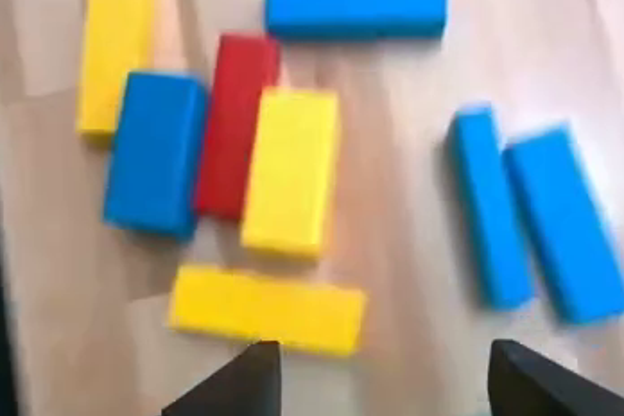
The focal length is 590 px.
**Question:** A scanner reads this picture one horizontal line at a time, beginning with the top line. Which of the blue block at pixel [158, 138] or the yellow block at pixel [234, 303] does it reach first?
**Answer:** the blue block

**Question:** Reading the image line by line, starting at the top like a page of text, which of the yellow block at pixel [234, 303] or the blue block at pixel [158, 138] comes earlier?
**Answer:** the blue block

